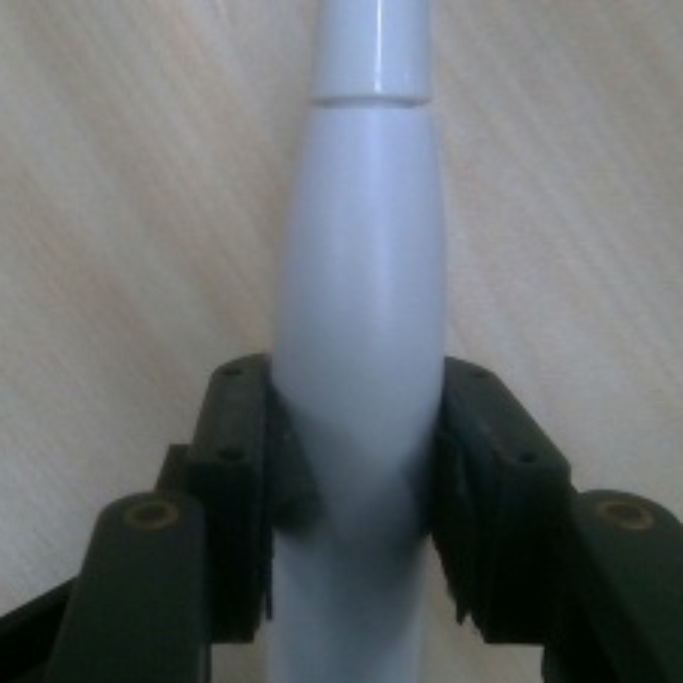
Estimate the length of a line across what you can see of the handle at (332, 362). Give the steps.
Actual size ≈ 2.3 cm
Edge pixels: (273, 361), (442, 364)
Apparent size = √((442 − 273)² + (364 − 361)²) = 169 px
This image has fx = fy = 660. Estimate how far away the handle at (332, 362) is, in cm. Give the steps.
Distance = focal length × actual size / apparent size = 660 × 2.3 / 169 = 9.0 cm
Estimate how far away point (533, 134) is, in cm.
11.9
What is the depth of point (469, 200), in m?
0.12
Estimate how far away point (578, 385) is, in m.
0.13
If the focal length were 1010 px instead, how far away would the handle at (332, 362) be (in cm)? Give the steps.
Distance = focal length × actual size / apparent size = 1010 × 2.3 / 169 = 13.7 cm
